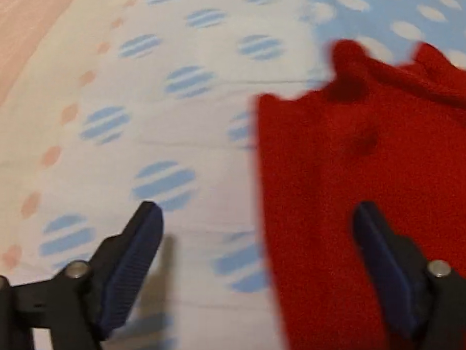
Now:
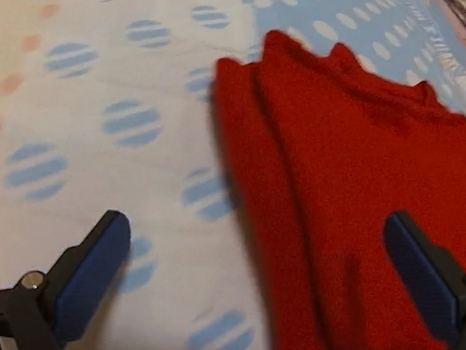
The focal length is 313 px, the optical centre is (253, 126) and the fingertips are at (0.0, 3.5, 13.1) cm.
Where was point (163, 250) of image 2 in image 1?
[187, 325]
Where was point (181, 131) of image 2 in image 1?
[219, 189]
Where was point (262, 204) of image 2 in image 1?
[305, 257]
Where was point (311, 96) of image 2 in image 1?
[383, 116]
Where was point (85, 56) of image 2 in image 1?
[121, 118]
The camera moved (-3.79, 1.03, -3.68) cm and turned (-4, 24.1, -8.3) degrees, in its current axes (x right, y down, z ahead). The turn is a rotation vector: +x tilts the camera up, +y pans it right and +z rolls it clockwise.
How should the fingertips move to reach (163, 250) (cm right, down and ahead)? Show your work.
Match in image 1: (187, 325)
Lens distortion: noticeable, but triangulation still works here
Without the rotation = (187, 325) rotated by (4, -24.1, 8.3) degrees = (-2, 312)
Shift in x = -2 - 163 = -165 px
Pixels from centre = -2 - 253 = -255 px
Depth = (focal length * move right - pixels from centre * move ahead) / shift = (313 * (-3.79) - (-255) * (-3.68)) / (-165) = (-1186.27 - 938.4) / (-165) = -2124.67 / (-165) = 12.9 cm
Right of the camera ≈ -4.0 cm
Down from the camera ≈ 5.6 cm
From the fingertips = (right, down, depth) - fingertips = (-4.0, 5.6, 12.9) - (0.0, 3.5, 13.1) = (-4.0, 2.1, -0.2) cm
Would closing now pinch that exact spot? no
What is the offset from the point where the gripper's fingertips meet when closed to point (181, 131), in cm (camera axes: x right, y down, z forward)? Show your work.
Match in image 1: (219, 189)
Lens distortion: small
Without the rotation = (219, 189) rotated by (4, -24.1, 8.3) degrees = (63, 157)
Shift in x = 63 - 181 = -118 px
Pixels from centre = 63 - 253 = -190 px
Depth = (focal length * move right - pixels from centre * move ahead) / shift = (313 * (-3.79) - (-190) * (-3.68)) / (-118) = (-1186.27 - 699.2) / (-118) = -1885.47 / (-118) = 16.0 cm
Right of the camera = (x - centre x) * depth / focal length = (181 - 253) * 16.0 / 313 = -3.7 cm
Down from the camera = (y - centre y) * depth / focal length = (131 - 126) * 16.0 / 313 = 0.3 cm
From the fingertips = (right, down, depth) - fingertips = (-3.7, 0.3, 16.0) - (0.0, 3.5, 13.1) = (-3.7, -3.2, 2.9) cm
Would closing now pinch that exact spot? no
